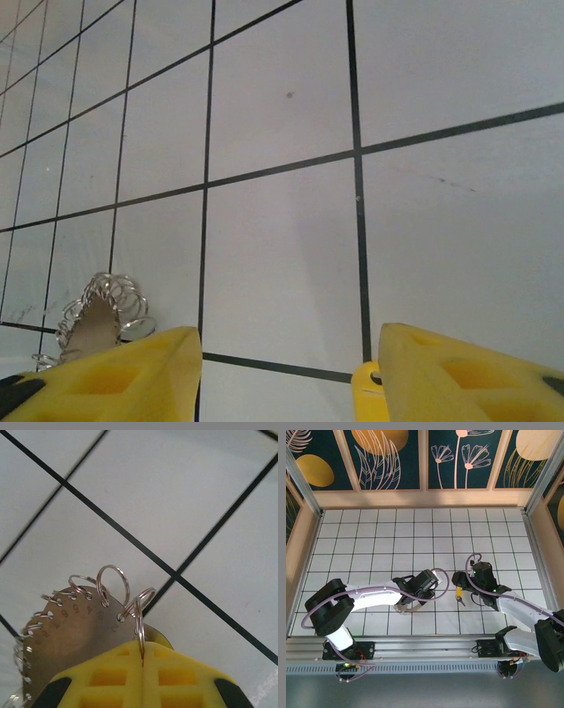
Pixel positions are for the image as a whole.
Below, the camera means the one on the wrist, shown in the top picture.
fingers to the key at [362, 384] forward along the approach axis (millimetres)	23
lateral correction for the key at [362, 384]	right
